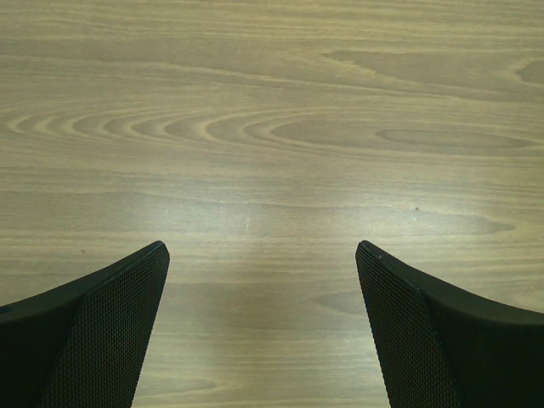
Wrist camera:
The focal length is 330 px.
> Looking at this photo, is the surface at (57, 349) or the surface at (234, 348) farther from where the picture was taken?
surface at (234, 348)
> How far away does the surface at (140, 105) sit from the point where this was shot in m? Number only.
0.288
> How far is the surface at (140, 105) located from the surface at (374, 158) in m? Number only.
0.211
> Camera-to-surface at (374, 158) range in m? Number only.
0.299
